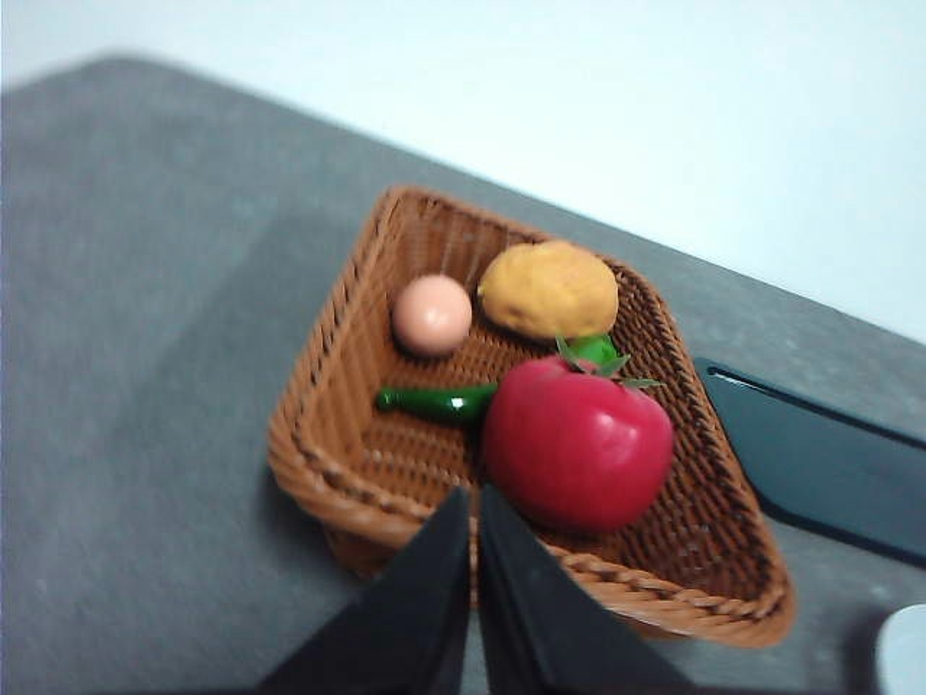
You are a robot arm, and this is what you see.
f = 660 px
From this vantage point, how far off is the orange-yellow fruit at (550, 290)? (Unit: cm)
38.4 cm
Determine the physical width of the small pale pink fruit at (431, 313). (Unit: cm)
4.4 cm
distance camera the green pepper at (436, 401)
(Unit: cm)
31.1 cm
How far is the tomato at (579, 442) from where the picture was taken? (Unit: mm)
249 mm
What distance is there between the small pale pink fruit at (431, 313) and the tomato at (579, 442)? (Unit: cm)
12.4 cm
